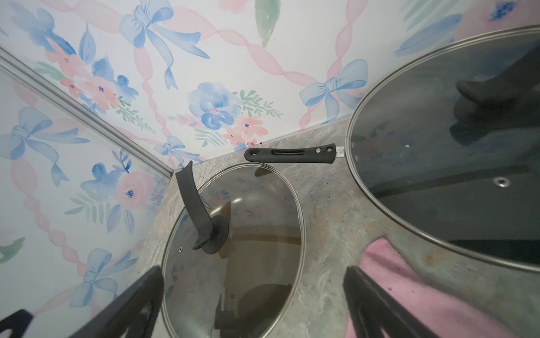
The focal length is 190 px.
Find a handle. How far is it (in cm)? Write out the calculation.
Pixel: (321, 154)
Edges: (244, 153), (335, 153)
Size in the image = 335 − 244 = 91 px
Actual size ≈ 18.1 cm
Depth = focal length × actual size ÷ size in the image = 190 × 18.1 ÷ 91 = 37.8 cm
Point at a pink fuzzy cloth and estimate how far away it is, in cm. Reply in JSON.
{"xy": [447, 315], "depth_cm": 22.6}
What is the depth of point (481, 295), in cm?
22.1
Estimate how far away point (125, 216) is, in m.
0.671
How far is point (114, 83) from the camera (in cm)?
51.3
